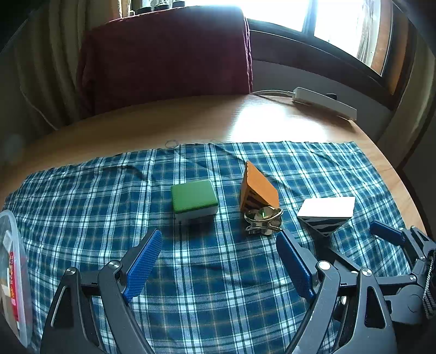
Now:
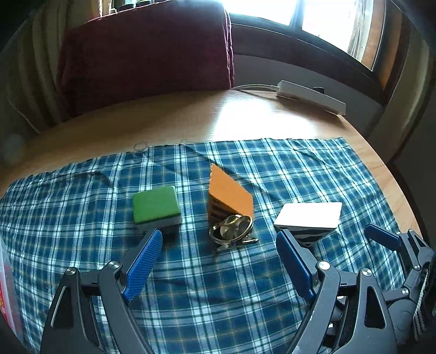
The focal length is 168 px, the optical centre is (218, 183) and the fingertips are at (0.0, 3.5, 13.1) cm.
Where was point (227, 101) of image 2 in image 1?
[248, 105]
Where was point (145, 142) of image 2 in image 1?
[174, 140]
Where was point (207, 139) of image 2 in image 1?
[232, 139]
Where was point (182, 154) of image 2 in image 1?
[213, 153]
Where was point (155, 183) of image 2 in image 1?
[188, 177]
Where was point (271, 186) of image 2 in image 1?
[292, 183]
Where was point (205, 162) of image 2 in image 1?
[234, 160]
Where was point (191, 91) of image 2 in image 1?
[212, 94]
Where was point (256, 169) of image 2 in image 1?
[279, 168]
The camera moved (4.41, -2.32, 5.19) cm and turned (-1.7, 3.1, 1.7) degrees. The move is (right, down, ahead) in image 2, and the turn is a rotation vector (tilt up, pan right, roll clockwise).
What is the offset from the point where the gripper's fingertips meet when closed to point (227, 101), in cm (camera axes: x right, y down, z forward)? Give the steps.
In image 1: (248, 105)
Lens distortion: too large to triangulate
Estimated depth ≈ 24.1 cm
Right of the camera ≈ 1.5 cm
Down from the camera ≈ -12.9 cm
From the fingertips = (right, down, depth) − fingertips = (1.5, -12.9, 24.1) − (0.0, 3.5, 13.1) = (1.5, -16.4, 11.0) cm
Would the fingertips close on that exact spot? no
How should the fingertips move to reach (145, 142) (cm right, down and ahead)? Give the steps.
In image 1: (174, 140)
Lens distortion: too large to triangulate
Estimated depth ≈ 16.8 cm
Right of the camera ≈ -8.1 cm
Down from the camera ≈ -4.6 cm
From the fingertips = (right, down, depth) − fingertips = (-8.1, -4.6, 16.8) − (0.0, 3.5, 13.1) = (-8.1, -8.1, 3.7) cm
Would the fingertips close on that exact spot? no
